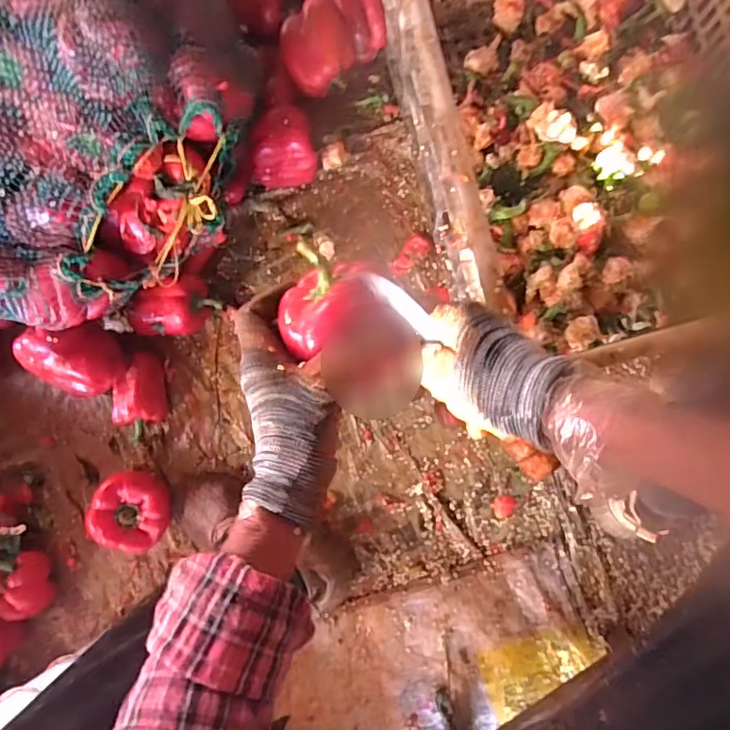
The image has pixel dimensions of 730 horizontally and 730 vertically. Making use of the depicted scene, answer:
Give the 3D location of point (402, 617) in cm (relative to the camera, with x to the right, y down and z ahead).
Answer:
(5.0, 33.4, 73.1)

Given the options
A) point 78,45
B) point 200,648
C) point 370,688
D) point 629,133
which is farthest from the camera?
point 370,688

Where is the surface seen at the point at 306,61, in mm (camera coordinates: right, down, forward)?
(-73, -384, 733)

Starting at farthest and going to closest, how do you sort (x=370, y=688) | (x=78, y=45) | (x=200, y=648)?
1. (x=370, y=688)
2. (x=78, y=45)
3. (x=200, y=648)

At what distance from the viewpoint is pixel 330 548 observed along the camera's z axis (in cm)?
74.7

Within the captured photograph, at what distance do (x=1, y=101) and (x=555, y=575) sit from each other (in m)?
0.82

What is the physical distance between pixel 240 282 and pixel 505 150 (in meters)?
0.39

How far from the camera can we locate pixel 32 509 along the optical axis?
806 millimetres

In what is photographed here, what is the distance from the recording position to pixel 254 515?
0.33 m

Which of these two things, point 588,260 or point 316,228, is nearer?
point 588,260

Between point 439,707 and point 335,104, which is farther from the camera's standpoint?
point 335,104

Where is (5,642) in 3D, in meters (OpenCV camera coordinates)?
(-0.481, 0.373, 0.751)

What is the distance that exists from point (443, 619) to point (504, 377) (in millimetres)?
531

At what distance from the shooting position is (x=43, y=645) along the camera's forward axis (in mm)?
794

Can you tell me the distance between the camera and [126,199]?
0.65 meters

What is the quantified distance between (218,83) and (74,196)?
19.6 centimetres

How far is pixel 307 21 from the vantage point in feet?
2.34

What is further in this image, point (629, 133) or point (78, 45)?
point (629, 133)

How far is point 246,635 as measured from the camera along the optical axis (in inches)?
11.68

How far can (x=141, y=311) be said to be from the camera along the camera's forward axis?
2.447ft

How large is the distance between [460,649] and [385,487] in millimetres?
230

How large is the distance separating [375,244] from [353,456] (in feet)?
0.95

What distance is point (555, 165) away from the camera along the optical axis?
65.2cm
